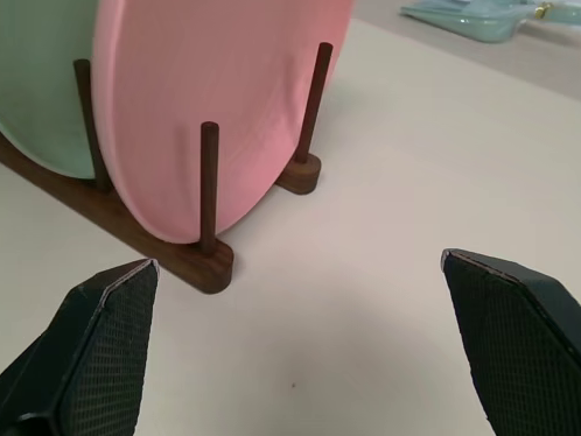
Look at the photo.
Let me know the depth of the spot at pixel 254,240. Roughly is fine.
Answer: roughly 27 cm
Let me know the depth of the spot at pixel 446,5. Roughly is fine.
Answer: roughly 57 cm
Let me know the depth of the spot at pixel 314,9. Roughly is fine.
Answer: roughly 27 cm
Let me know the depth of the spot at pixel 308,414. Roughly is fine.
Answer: roughly 20 cm
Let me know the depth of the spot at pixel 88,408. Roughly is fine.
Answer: roughly 6 cm
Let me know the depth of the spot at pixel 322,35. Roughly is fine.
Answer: roughly 29 cm
